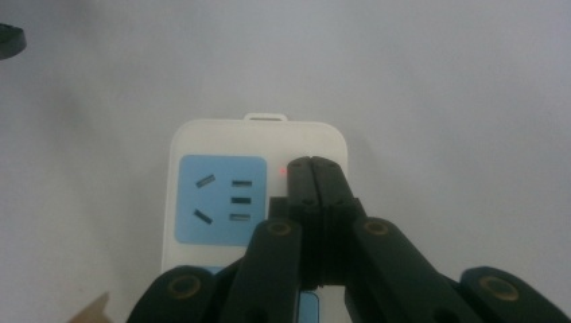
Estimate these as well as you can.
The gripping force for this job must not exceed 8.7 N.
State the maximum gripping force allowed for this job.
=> The maximum gripping force allowed is 8.7 N.
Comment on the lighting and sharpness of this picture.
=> The lighting is dim and even, and the picture looks slightly soft and hazy.
Say the depth of the strip seen at (222, 144). (Unit: millimeters) Leave out the unit.
=> 116
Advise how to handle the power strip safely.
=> Grip the outer casing, avoiding the slots.
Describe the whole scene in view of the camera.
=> A black two-fingered gripper reaches in from the bottom of the view over a white power strip with blue outlet panels. The strip lies on a plain pale grey surface. Part of a dark object shows at the upper left edge, and a tan shape shows at the lower left.
I'd like the distance from the camera to the blue socket seen at (220, 198). (Unit: millimeters) Leave out the unit.
=> 113
